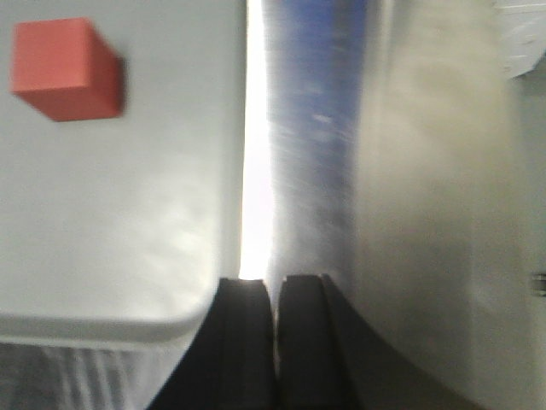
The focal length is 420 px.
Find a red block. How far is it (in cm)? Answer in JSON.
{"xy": [65, 68], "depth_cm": 19.6}
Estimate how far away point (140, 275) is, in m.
0.206
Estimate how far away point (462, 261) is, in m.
0.224
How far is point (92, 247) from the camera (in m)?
0.211
